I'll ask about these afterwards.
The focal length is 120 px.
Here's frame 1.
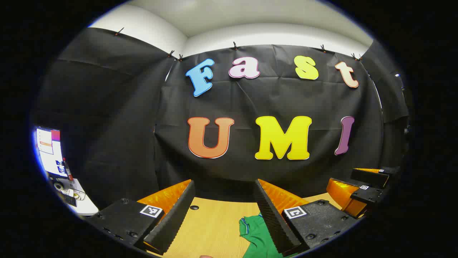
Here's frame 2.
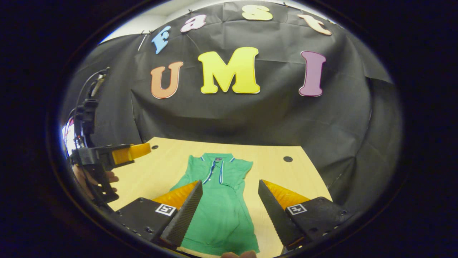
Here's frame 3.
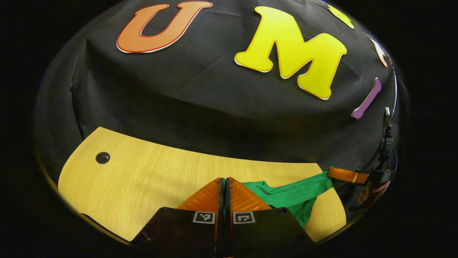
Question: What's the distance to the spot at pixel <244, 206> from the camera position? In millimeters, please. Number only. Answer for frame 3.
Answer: 70

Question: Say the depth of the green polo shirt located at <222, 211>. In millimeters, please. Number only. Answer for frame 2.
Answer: 285

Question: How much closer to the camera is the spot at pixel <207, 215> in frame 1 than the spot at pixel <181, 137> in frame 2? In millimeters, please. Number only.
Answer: 442

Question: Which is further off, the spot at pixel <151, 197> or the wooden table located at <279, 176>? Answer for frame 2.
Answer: wooden table located at <279, 176>

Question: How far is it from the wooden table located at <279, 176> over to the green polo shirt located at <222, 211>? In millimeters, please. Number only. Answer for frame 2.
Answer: 296

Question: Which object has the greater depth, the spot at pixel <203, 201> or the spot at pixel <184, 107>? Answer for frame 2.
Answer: spot at pixel <184, 107>

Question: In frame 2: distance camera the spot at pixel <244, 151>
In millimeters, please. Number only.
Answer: 642

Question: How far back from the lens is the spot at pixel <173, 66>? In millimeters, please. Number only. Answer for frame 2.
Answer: 589

